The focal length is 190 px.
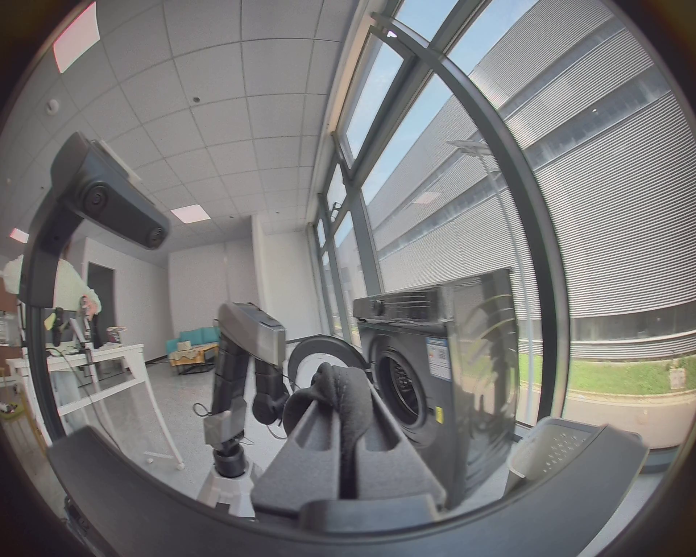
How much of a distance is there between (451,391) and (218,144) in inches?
125.07

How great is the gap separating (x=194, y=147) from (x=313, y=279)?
155.73 inches

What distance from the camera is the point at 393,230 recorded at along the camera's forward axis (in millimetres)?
1571

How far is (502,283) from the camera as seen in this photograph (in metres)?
0.49

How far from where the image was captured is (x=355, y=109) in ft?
5.69

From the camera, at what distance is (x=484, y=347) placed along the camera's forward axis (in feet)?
1.40

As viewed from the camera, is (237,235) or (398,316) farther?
(237,235)

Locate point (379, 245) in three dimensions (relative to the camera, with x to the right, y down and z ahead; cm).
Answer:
(32.5, -32.7, 184.7)

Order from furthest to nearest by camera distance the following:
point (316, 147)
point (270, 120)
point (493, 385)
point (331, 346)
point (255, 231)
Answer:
1. point (255, 231)
2. point (316, 147)
3. point (270, 120)
4. point (331, 346)
5. point (493, 385)

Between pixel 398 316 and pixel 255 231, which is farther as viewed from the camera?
pixel 255 231

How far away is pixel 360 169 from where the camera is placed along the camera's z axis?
1813 millimetres

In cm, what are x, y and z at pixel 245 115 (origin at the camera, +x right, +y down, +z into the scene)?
(-117.1, -188.5, 158.5)

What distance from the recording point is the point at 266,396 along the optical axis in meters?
0.31

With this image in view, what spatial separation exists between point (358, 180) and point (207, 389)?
3.38m

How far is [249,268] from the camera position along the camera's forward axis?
15.792 ft

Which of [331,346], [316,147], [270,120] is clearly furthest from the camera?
[316,147]

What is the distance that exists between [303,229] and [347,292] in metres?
3.06

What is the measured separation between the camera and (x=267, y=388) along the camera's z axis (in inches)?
12.58

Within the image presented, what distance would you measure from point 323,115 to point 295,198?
6.995ft

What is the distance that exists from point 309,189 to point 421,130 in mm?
2992

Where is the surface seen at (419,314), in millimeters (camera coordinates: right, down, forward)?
(188, 94, 461)

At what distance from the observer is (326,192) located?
3.60 meters
